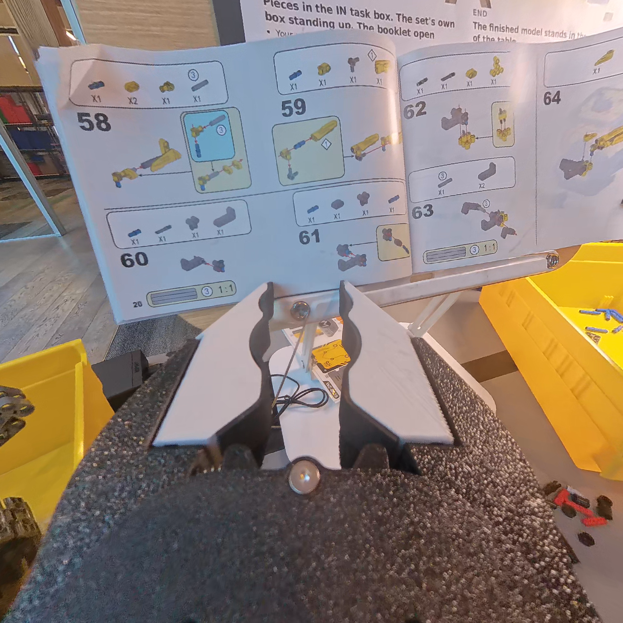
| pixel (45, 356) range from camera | 22.1 cm |
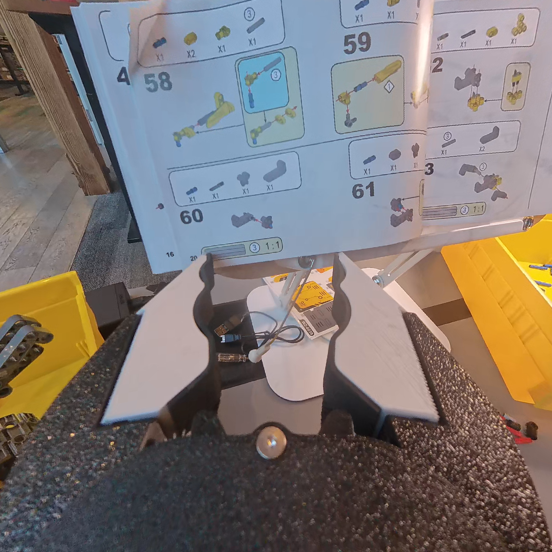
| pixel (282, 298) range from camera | 30.7 cm |
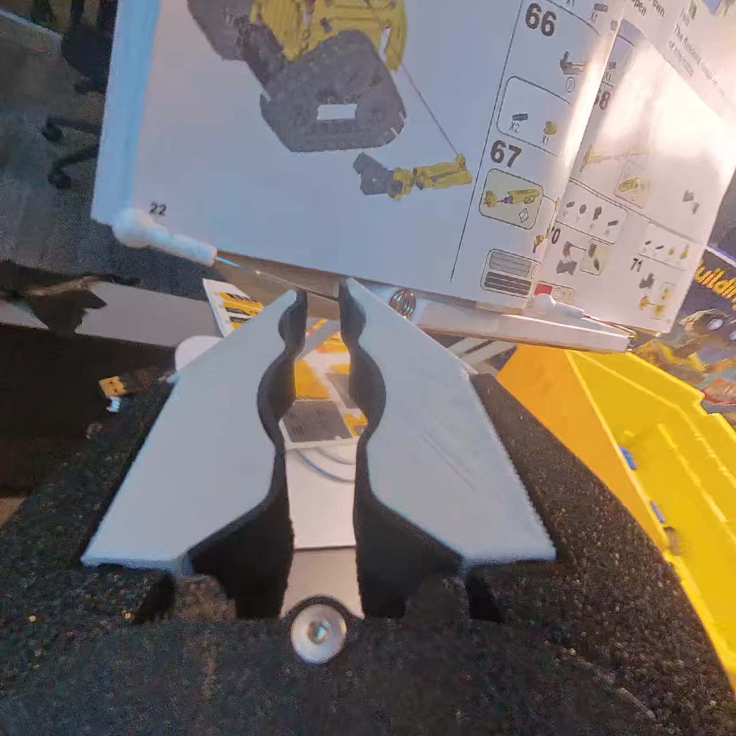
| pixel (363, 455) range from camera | 8.0 cm |
